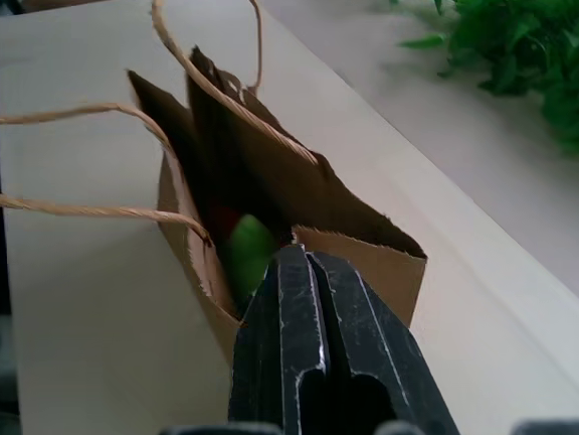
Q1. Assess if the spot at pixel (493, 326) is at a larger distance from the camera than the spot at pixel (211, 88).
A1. yes

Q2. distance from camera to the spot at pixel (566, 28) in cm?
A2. 37.9

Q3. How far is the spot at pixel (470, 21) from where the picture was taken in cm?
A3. 44.5

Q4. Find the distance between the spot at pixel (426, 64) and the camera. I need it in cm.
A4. 47.2

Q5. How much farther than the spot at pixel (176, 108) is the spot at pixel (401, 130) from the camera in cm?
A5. 20.1

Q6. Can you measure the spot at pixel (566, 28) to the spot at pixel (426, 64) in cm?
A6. 13.6

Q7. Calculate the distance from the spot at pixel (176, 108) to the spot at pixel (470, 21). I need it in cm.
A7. 39.2

